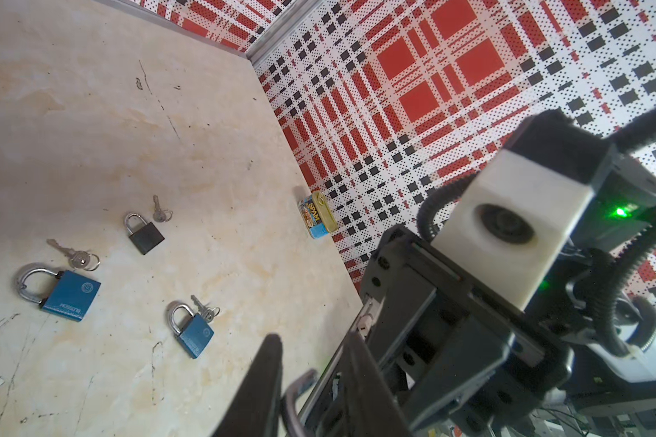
### If a level laser beam moves downward across the image from its top, which of the silver key at (163, 216) or the small blue padlock at (70, 299) does it cross first?
the silver key

### Would a gripper nudging the small blue padlock at (70, 299) straight to the image's vertical midline push it left or right?
right

### From the camera's view, if the gripper moved a little leftward, would the space between it and the dark padlock at (146, 237) get larger or smaller?
smaller

### Suppose the silver key at (163, 216) and the small blue padlock at (70, 299) were aligned directly in front of the lens, one behind the other. Which would hide the other, the silver key at (163, 216) or the small blue padlock at (70, 299)?
the small blue padlock

### Moving the small blue padlock at (70, 299) away from the photo's centre by pushing: which side is the pusher on, left or right?
right

